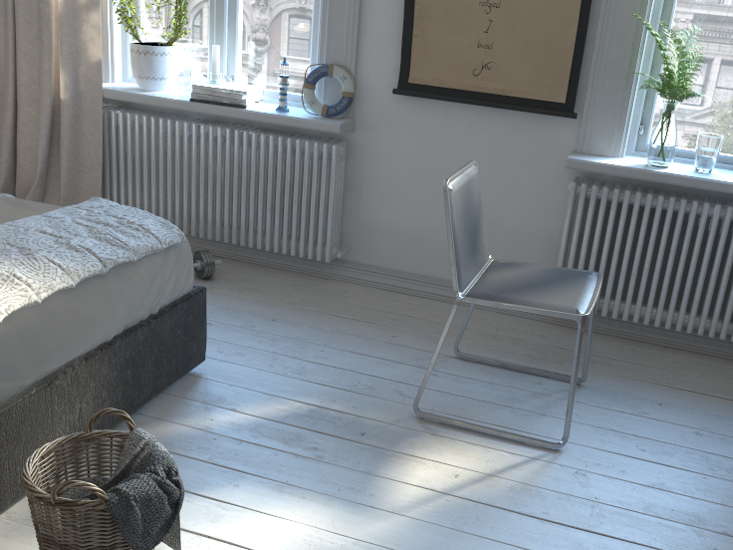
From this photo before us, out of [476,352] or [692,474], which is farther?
[476,352]

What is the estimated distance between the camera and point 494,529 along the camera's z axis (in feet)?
7.81

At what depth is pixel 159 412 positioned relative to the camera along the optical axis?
284cm

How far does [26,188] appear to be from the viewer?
4343 mm

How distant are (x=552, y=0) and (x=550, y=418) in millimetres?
1652

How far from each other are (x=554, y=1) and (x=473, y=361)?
1447 millimetres

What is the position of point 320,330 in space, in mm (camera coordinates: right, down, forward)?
(-188, 225, 3588)

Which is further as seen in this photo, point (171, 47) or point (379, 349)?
point (171, 47)

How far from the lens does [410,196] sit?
157 inches

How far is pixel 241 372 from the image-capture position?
317 centimetres

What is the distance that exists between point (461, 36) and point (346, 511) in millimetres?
2112

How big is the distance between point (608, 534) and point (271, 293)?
1989 mm

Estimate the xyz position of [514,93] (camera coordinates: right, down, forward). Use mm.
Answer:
(609, -747, 3660)

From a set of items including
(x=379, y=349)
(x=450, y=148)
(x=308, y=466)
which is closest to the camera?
(x=308, y=466)

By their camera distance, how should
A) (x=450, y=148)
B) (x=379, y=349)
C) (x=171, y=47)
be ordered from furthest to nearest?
(x=171, y=47)
(x=450, y=148)
(x=379, y=349)

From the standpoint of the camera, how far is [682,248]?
350 cm

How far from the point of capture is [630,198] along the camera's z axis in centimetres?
355

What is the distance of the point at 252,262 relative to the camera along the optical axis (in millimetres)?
4300

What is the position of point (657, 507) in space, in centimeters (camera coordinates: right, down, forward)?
(85, 68, 254)

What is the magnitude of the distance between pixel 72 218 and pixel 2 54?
1.85 metres

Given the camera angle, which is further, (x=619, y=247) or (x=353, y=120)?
(x=353, y=120)

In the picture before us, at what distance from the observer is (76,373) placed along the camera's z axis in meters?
2.43

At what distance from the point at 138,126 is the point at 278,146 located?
719 mm
